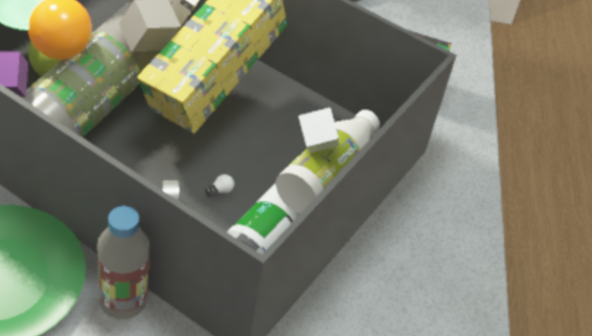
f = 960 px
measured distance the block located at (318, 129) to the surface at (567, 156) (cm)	137.0
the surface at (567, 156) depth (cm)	228.8
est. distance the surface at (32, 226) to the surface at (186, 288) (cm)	21.0
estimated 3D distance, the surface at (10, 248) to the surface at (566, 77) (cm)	175.3
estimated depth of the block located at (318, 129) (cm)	106.1
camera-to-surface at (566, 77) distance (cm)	248.3
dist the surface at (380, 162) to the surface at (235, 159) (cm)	21.2
